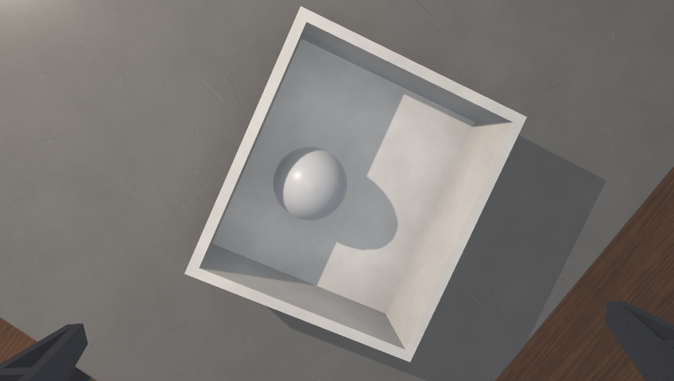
> Which sits further from the lens, the bin at 392,205 or the ball at 310,183?
bin
> More than 110 centimeters between the camera and pixel 336,267? Reply YES or NO.
NO
> Range to pixel 237,63, in centimeters?
42.0
